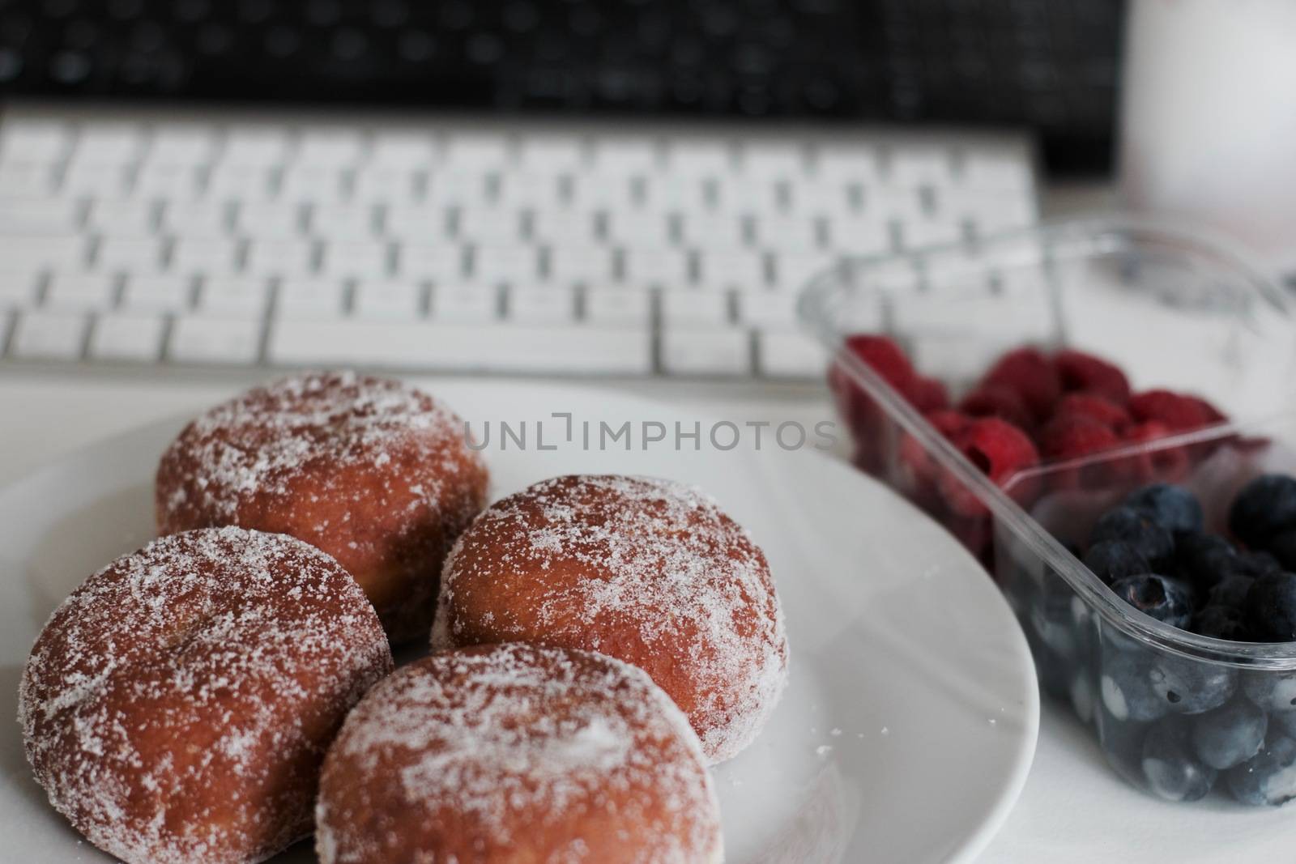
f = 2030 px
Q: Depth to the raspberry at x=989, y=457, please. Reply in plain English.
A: Roughly 16.2 inches.
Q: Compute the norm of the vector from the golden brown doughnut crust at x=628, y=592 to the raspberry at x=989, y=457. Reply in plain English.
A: Close to 3.6 inches.
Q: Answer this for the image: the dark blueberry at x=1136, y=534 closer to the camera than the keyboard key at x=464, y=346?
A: yep
